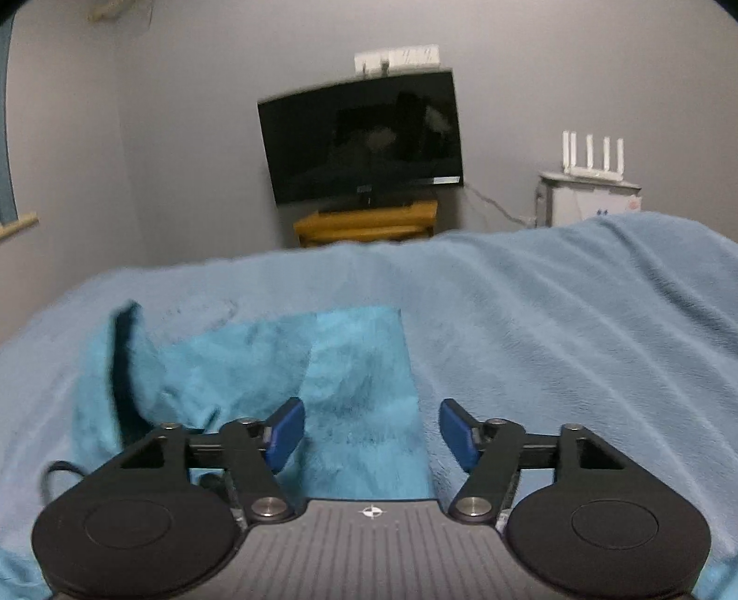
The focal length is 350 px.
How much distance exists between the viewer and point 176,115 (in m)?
1.515

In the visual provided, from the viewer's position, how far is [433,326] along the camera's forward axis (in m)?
0.312

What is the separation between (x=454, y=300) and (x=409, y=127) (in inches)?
47.53

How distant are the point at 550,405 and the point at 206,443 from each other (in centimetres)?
21.3

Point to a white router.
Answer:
(593, 174)

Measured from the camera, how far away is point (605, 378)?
212mm

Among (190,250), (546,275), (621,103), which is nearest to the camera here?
(546,275)

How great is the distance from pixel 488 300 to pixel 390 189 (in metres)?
1.188

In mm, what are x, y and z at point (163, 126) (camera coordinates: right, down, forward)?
(-1191, -1023, 1548)

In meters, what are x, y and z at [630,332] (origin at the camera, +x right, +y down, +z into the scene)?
(0.239, 0.027, 0.247)

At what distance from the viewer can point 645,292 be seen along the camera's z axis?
0.293m

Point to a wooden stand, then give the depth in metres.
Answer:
[369,226], 1.241 metres

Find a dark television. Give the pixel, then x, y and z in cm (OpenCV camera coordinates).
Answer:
[364,141], at (-2.1, -67.7, 135.6)

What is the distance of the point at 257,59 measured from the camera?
135.5 centimetres

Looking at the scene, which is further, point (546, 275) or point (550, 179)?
point (550, 179)

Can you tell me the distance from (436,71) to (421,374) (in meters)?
1.402

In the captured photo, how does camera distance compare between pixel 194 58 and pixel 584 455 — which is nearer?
pixel 584 455

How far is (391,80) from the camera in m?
1.235

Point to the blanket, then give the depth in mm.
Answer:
(579, 333), 265 mm

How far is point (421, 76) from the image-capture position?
1.208 meters

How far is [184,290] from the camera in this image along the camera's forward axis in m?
0.508
